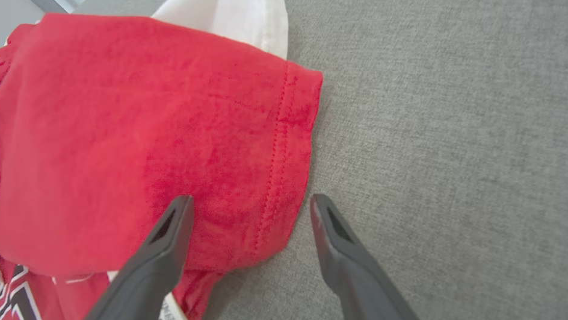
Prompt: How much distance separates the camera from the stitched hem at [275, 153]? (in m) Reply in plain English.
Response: That's 0.123 metres.

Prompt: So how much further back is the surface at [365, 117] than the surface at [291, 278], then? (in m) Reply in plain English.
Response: Roughly 0.027 metres farther from the camera.

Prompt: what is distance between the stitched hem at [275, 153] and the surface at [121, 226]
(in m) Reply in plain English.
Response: They're about 0.070 metres apart.

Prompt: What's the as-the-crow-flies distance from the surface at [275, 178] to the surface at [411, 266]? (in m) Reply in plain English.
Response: Just about 0.060 metres.

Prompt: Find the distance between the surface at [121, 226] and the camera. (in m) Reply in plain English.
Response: It's 0.113 metres away.

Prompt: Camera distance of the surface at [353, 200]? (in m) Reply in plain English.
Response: Its depth is about 0.121 metres.

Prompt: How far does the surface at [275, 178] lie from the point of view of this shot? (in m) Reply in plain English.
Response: 0.121 metres.

